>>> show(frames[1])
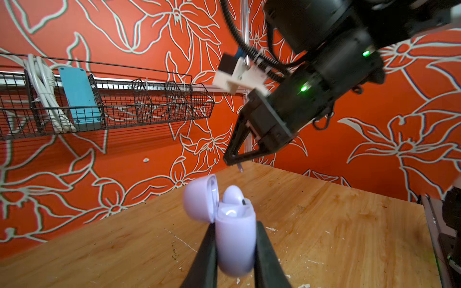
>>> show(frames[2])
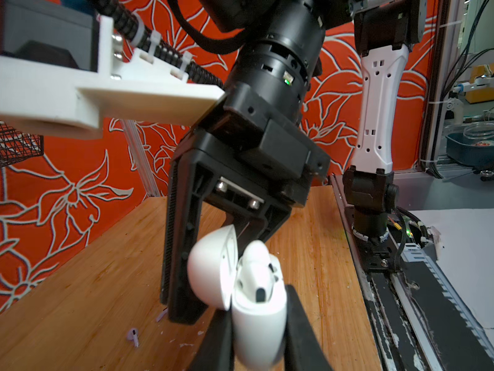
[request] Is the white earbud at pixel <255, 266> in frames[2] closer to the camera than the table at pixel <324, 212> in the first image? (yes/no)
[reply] yes
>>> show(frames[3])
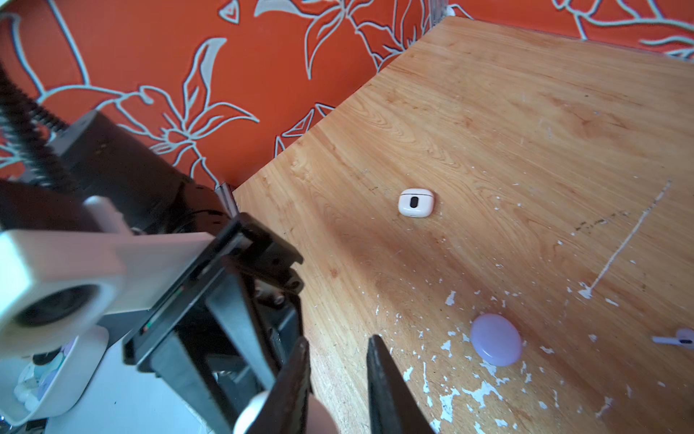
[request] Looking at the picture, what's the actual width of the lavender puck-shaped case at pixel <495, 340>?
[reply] about 0.049 meters
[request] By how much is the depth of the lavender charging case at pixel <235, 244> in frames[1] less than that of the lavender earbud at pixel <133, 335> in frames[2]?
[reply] 0.256 meters
